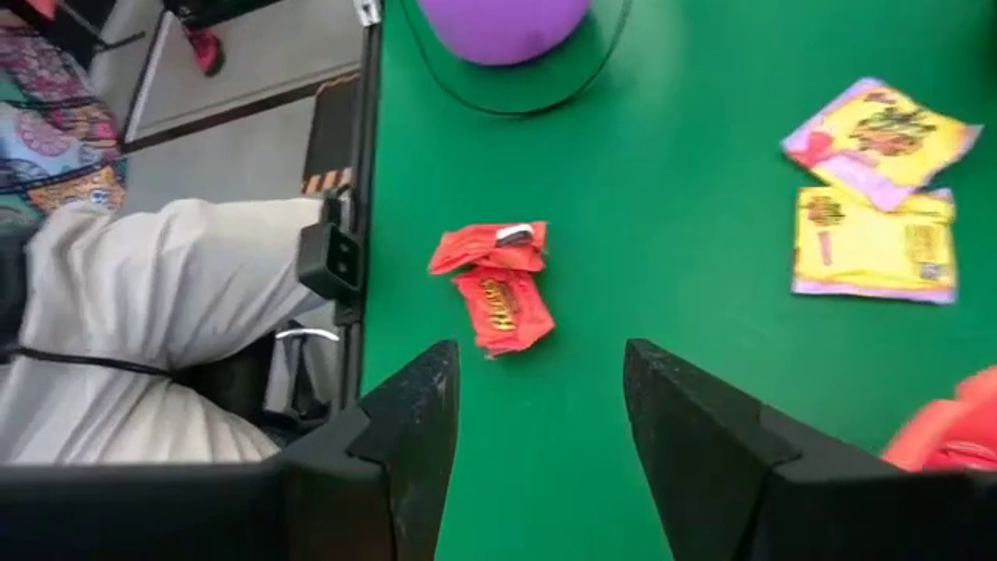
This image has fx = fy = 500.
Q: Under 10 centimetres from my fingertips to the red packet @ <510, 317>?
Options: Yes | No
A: No
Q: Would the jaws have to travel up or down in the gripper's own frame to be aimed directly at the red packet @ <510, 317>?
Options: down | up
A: down
